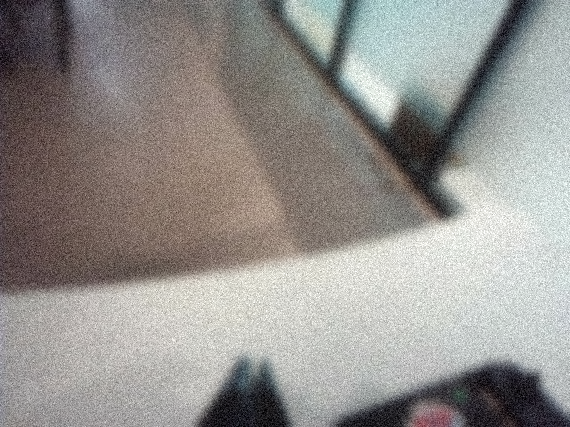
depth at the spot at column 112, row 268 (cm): 129
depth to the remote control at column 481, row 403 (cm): 35
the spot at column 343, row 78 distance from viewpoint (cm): 252
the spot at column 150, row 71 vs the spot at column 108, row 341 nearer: spot at column 108, row 341
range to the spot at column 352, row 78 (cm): 247
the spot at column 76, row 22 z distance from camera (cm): 249
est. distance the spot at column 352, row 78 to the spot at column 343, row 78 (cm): 7
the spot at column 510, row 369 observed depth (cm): 37
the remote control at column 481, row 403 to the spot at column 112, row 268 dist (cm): 119
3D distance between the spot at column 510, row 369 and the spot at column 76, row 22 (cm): 293
